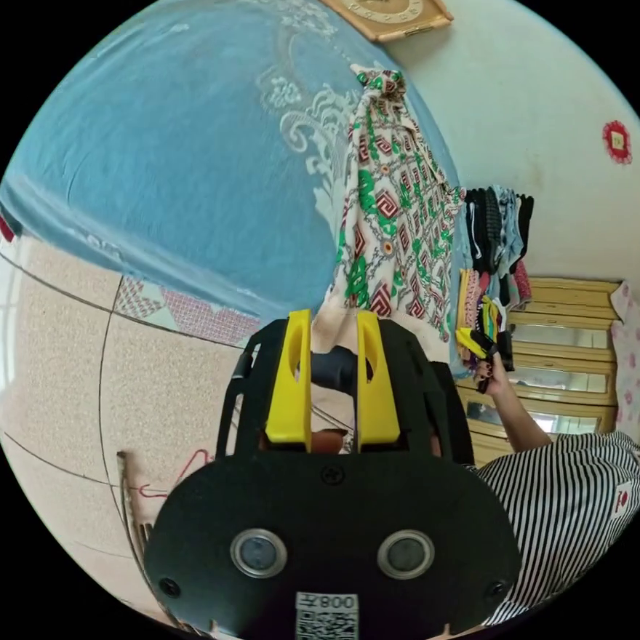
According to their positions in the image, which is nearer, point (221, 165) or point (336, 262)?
point (221, 165)

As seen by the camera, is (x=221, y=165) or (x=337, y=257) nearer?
(x=221, y=165)

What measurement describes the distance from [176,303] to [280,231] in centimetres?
54.0

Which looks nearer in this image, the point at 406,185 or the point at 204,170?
the point at 204,170

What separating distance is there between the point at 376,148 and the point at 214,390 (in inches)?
30.65

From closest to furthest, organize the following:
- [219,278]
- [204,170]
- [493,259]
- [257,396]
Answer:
[257,396] < [204,170] < [219,278] < [493,259]

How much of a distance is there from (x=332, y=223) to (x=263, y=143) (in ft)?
0.34

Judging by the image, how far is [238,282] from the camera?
0.16 meters

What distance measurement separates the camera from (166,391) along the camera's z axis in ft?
1.69

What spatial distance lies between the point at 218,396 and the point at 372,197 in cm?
72.3

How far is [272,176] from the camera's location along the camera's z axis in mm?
146

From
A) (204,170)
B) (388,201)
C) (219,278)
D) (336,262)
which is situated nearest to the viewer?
(204,170)

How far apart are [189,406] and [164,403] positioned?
0.09 metres

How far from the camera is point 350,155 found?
0.20 meters

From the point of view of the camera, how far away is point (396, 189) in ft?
0.96

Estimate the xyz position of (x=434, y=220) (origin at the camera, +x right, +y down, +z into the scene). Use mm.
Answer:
(300, -266, 450)

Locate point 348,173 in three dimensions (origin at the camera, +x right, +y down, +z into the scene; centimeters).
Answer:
(3.1, -17.6, 20.7)

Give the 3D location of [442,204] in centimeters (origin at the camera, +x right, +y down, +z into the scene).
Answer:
(38.2, -36.7, 51.1)

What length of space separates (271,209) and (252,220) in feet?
0.07

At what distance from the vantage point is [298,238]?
0.17 m

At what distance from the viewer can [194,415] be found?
22.80 inches

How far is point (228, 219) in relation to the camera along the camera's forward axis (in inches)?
5.17

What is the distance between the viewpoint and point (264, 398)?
7.3cm
